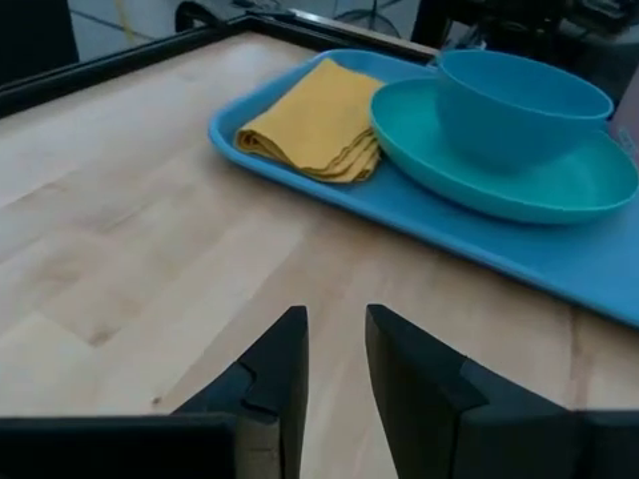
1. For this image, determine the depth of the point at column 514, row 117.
About 34.1 cm from the camera.
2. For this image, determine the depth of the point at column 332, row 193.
About 33.0 cm from the camera.
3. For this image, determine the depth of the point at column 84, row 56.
About 257.0 cm from the camera.
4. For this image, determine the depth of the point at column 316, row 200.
About 35.5 cm from the camera.
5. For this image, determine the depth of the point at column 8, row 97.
About 37.5 cm from the camera.
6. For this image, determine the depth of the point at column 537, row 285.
About 30.5 cm from the camera.
